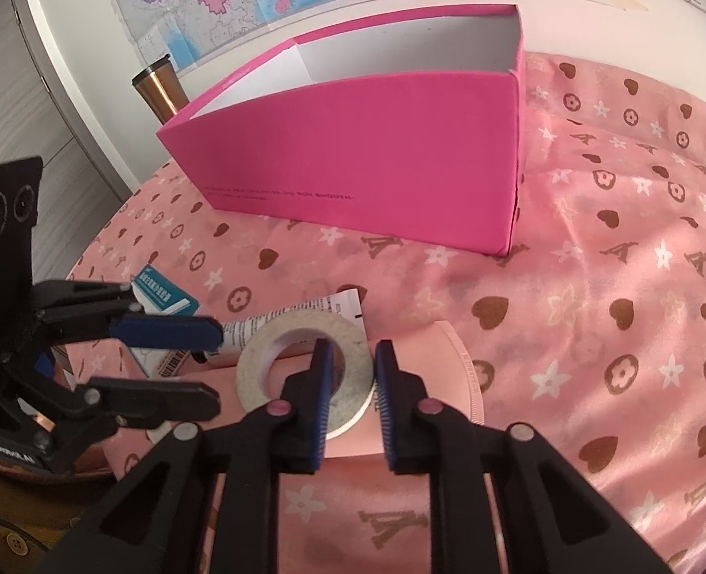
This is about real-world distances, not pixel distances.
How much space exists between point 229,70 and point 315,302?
21.26 inches

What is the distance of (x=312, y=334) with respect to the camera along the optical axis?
0.132 metres

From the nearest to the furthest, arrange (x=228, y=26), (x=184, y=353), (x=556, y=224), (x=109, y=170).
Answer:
(x=556, y=224) < (x=184, y=353) < (x=228, y=26) < (x=109, y=170)

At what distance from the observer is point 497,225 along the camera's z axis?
14.1 centimetres

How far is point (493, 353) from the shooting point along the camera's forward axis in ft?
0.424

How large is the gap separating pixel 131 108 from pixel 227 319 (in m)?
1.048

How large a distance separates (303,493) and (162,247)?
0.284m

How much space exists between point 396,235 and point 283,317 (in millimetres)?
94

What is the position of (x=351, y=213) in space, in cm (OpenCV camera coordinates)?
(-0.1, -4.7, 19.3)

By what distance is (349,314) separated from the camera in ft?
0.532

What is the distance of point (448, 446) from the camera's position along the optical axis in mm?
64

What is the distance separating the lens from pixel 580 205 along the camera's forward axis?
0.157 m

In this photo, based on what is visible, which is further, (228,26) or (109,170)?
(109,170)

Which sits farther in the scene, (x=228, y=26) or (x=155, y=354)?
(x=228, y=26)

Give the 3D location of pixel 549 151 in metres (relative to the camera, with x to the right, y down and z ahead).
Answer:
(0.164, -0.110, 0.196)

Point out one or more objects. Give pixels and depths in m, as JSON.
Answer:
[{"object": "heart-and-star patterned pink cloth", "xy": [612, 309], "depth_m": 0.114}, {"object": "copper-coloured tumbler", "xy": [159, 88], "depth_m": 0.366}, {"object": "magenta box", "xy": [364, 159], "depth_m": 0.146}]

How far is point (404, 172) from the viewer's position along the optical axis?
0.141 meters

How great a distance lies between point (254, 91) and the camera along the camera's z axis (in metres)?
0.292
